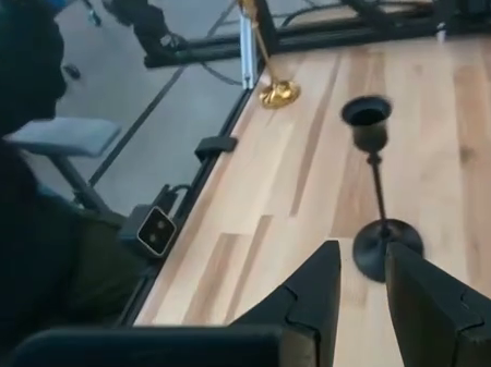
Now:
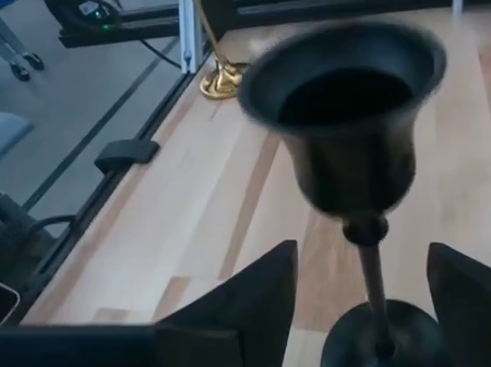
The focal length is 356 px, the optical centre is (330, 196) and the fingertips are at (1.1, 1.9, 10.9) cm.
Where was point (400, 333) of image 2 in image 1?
[394, 228]
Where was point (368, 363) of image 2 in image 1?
[378, 242]
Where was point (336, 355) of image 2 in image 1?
[361, 244]
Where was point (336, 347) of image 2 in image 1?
[360, 240]
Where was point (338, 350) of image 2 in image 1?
[362, 241]
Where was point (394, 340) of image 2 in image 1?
[390, 230]
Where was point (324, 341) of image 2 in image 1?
[353, 243]
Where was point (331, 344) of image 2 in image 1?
[357, 240]
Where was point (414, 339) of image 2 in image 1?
[401, 233]
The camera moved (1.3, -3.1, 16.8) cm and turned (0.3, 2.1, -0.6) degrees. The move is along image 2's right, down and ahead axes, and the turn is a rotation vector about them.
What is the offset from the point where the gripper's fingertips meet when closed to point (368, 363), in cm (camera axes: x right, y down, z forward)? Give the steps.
Same point in image 1: (378, 242)
Lens distortion: small
Corrected for the turn = (378, 242) rotated by (-0.3, -2.1, 0.6) degrees = (364, 244)
Parallax in y = 244 - 363 = -119 px
Pixels from centre = 244 - 196 = 48 px
Depth = (focal length * move down - pixels from centre * move ahead) / parallax = (356 * (-3.1) - 48 * 16.8) / (-119) = (-1103.6 - 806.4) / (-119) = -1910 / (-119) = 16.1 cm
Right of the camera = (x - centre x) * depth / focal length = (368 - 330) * 16.1 / 356 = 1.7 cm
Down from the camera = (y - centre y) * depth / focal length = (363 - 196) * 16.1 / 356 = 7.6 cm
From the fingertips = (right, down, depth) - fingertips = (1.7, 7.6, 16.1) - (1.1, 1.9, 10.9) = (0.6, 5.7, 5.2) cm
Is that point where the fingertips would close? no
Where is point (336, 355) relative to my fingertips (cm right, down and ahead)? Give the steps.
Same point in image 1: (361, 244)
Lens distortion: small
Corrected for the turn = (361, 244) rotated by (-0.3, -2.1, 0.6) degrees = (347, 246)
Parallax in y = 246 - 355 = -109 px
Pixels from centre = 246 - 196 = 50 px
Depth = (focal length * move down - pixels from centre * move ahead) / parallax = (356 * (-3.1) - 50 * 16.8) / (-109) = (-1103.6 - 840) / (-109) = -1943.6 / (-109) = 17.8 cm
Right of the camera = (x - centre x) * depth / focal length = (336 - 330) * 17.8 / 356 = 0.3 cm
Down from the camera = (y - centre y) * depth / focal length = (355 - 196) * 17.8 / 356 = 8.0 cm
From the fingertips = (right, down, depth) - fingertips = (0.3, 8.0, 17.8) - (1.1, 1.9, 10.9) = (-0.8, 6.1, 6.9) cm
Is that point where the fingertips would close? no
